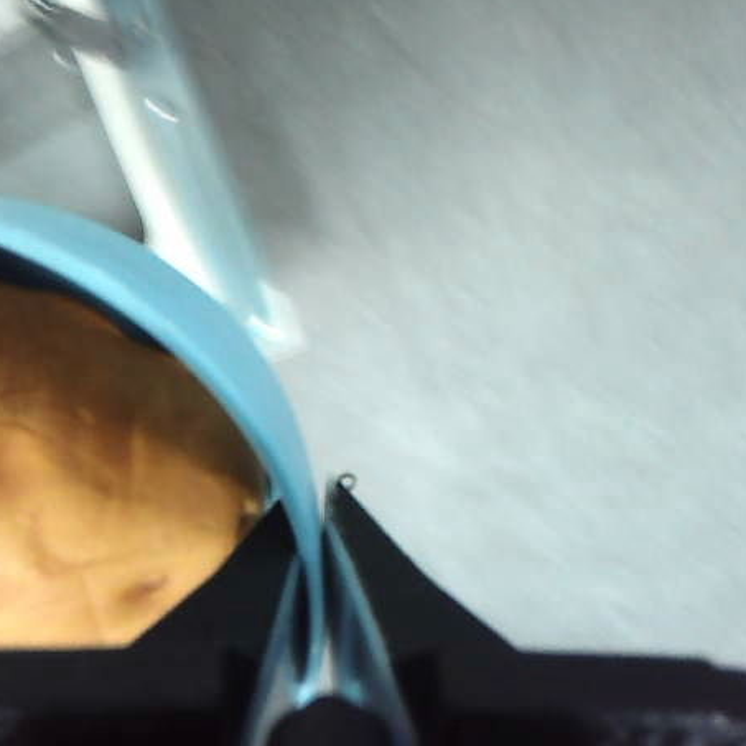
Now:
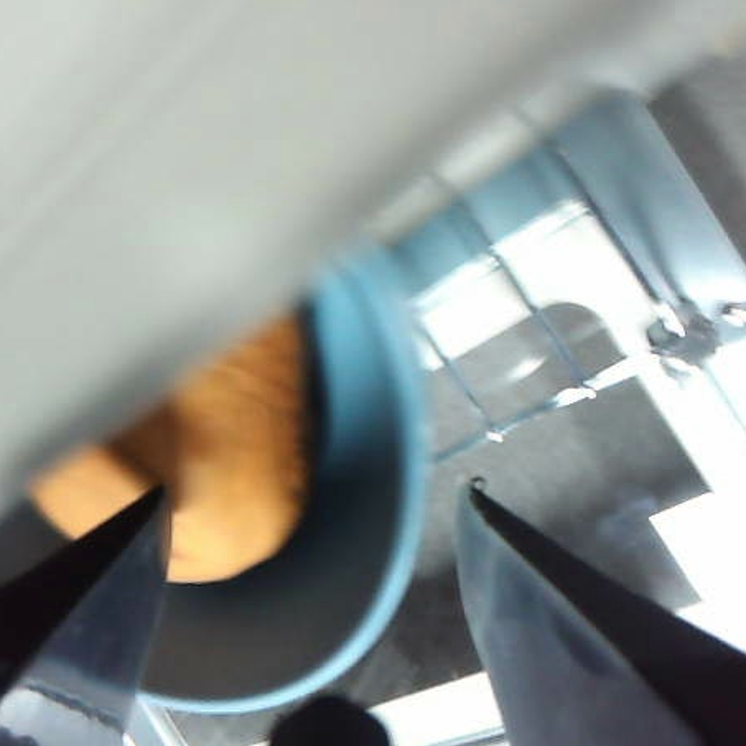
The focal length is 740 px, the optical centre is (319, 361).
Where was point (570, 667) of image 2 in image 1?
on the gripper
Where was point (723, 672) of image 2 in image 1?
on the gripper
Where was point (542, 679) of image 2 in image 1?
on the gripper
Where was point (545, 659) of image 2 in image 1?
on the gripper
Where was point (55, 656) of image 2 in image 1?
on the gripper
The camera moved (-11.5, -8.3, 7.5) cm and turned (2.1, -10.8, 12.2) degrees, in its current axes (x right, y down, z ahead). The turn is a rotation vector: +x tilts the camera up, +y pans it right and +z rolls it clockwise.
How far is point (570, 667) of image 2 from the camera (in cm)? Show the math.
Match in image 1: it moves with the camera, so can't triangulate
Estimated depth ≈ 9.0 cm
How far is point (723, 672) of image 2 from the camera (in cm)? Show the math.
Match in image 1: it moves with the camera, so can't triangulate
Estimated depth ≈ 6.5 cm
